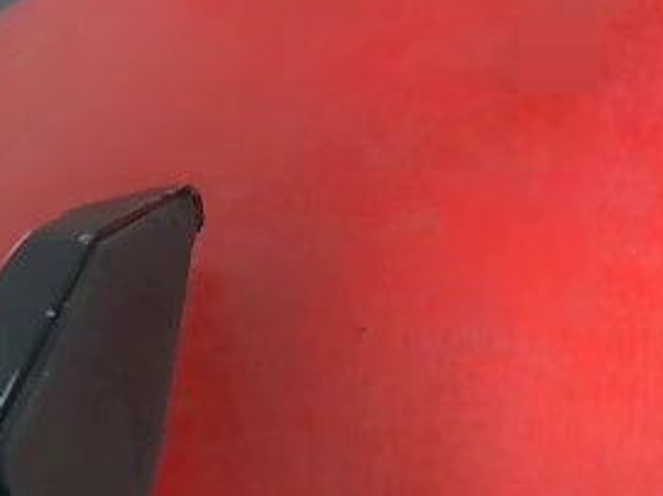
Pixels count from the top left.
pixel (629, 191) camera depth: 4 inches
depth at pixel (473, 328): 4 inches
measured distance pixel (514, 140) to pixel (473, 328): 1 inch
